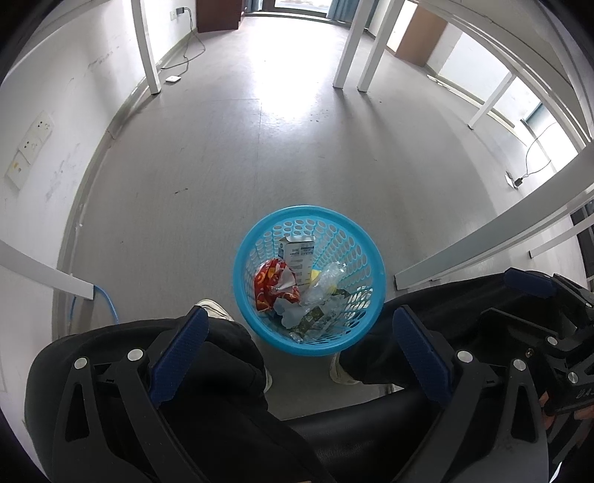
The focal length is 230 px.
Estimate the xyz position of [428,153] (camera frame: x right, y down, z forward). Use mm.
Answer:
(651, -469, 951)

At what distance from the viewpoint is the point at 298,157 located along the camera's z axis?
30.91 inches

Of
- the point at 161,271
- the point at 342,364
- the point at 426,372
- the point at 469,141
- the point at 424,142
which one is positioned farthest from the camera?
the point at 469,141

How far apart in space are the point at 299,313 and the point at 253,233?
172 millimetres

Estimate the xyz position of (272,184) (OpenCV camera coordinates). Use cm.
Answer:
(-9.0, -20.3, 72.6)

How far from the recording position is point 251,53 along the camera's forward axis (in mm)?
1098

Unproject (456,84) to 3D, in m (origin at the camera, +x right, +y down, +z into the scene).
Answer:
(1.669, -1.723, 1.519)

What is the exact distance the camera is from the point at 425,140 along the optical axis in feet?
3.249

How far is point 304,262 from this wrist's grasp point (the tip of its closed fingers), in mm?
355

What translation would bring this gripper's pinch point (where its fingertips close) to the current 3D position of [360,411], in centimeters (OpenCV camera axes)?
(6.4, 13.8, 5.8)

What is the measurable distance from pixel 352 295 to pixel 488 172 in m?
1.396

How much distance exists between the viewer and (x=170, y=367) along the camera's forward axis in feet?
0.216

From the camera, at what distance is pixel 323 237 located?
0.488m

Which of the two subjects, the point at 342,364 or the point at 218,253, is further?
the point at 218,253

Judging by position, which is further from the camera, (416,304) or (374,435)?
(416,304)

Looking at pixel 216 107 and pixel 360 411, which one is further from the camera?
pixel 216 107

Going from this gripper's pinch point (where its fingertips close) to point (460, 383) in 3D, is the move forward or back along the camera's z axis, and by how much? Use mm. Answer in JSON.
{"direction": "back", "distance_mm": 81}

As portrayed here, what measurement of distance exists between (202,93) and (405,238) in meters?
1.131

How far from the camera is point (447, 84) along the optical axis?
5.080 feet

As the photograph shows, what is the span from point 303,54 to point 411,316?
5.672 ft

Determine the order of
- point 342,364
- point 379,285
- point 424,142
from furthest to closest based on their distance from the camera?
point 424,142, point 342,364, point 379,285

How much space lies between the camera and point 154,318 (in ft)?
1.691

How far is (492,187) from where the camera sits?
39.71 inches

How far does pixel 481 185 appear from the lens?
0.981 metres

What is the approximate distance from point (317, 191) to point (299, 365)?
0.536 metres

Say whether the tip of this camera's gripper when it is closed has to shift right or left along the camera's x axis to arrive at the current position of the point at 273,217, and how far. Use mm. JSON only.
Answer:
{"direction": "left", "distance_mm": 48}

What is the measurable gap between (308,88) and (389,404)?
4.138ft
